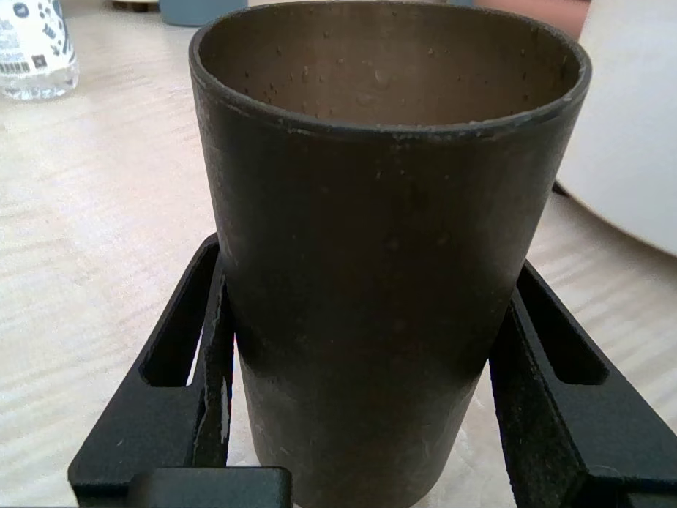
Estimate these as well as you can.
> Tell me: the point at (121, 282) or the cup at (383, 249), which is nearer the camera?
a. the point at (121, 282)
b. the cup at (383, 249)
b
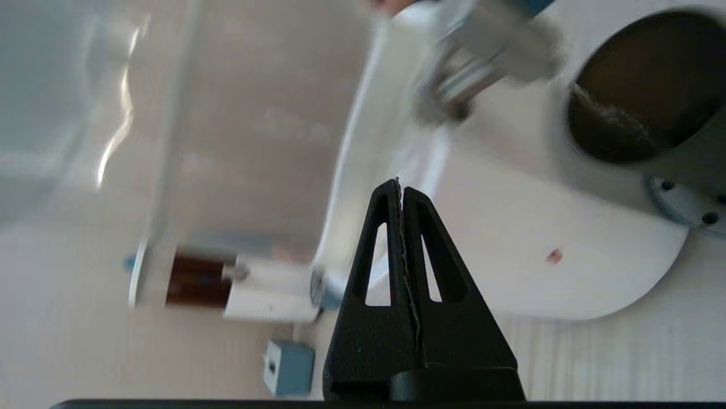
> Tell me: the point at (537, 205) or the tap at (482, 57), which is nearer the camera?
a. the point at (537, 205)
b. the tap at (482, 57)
b
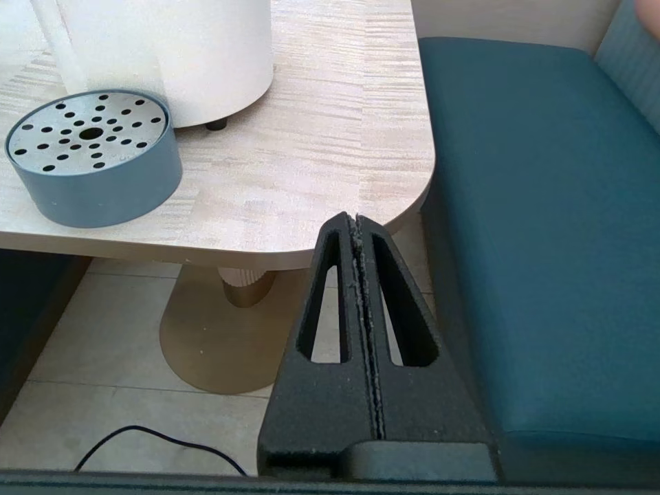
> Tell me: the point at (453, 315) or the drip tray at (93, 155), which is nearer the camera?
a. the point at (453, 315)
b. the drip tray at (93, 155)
b
